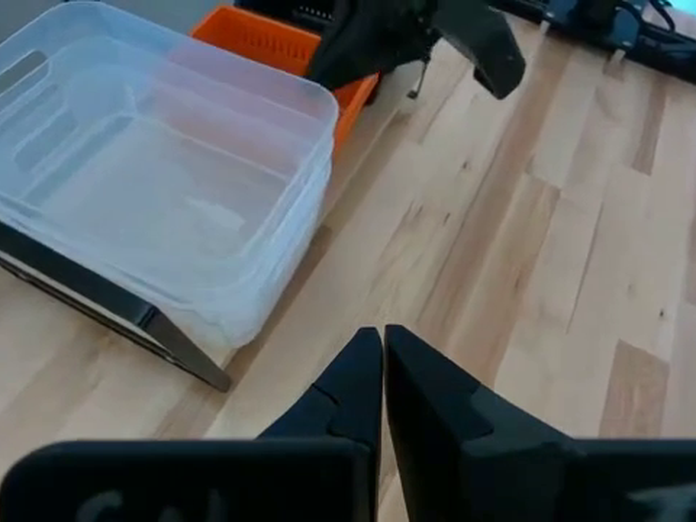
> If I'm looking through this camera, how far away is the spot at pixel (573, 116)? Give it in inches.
~22.8 inches.
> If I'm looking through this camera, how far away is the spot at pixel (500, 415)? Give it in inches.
~2.6 inches.
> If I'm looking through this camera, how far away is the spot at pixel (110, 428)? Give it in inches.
~12.7 inches.
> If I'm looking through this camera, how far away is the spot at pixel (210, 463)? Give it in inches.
~1.4 inches.
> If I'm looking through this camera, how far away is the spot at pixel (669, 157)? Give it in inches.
~22.1 inches.
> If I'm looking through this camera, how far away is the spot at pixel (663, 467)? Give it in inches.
~1.4 inches.
